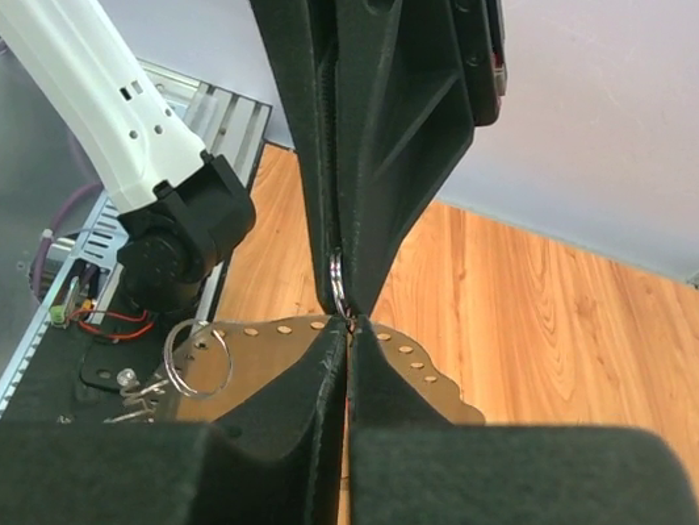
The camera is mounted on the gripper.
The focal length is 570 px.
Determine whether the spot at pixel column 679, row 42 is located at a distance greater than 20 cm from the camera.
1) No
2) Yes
2
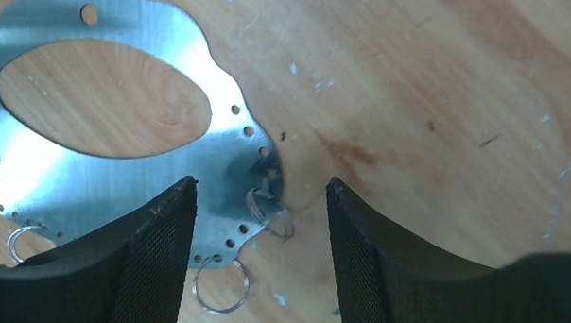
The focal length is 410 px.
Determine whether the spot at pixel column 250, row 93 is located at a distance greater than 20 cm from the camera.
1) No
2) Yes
1
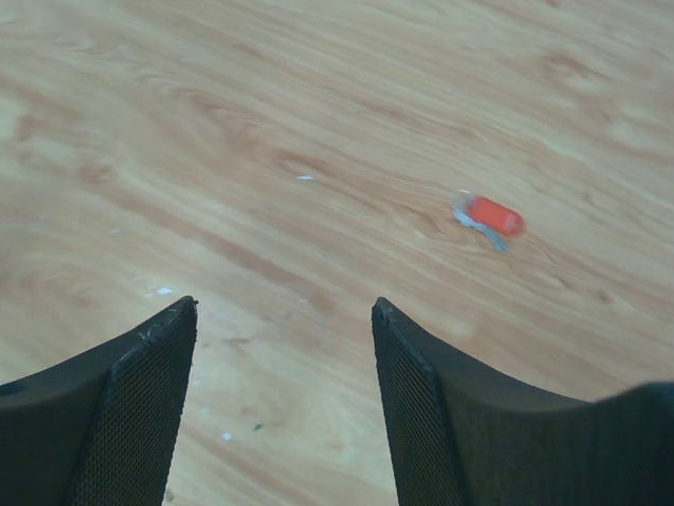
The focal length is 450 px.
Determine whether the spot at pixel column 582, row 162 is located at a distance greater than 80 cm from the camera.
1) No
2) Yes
1
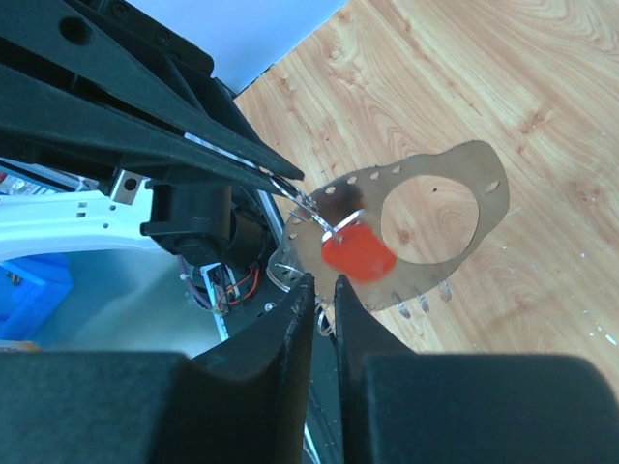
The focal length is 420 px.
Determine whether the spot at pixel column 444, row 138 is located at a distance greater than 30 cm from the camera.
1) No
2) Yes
2
